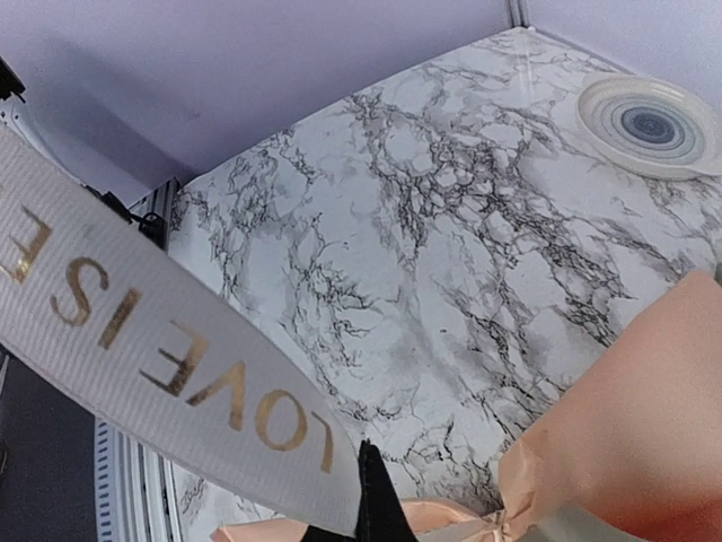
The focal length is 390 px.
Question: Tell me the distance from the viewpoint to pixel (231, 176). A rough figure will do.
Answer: The camera sees pixel (231, 176) at a depth of 0.57 m.

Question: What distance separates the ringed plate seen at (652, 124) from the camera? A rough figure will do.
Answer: Looking through the camera, the ringed plate seen at (652, 124) is about 0.33 m away.

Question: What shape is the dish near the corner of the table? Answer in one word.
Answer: Round

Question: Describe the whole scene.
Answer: A marble-patterned tabletop stands against pale lavender walls, with a round dish near the far right corner. A white ribbon with gold lettering crosses the left side, and peach-coloured wrapping material is gathered at the lower right. The dark tips of a gripper show at the bottom edge.

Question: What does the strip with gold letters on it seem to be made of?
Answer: It seems to be made of ribbed fabric ribbon.

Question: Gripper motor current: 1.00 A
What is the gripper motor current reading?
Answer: 1.00 A

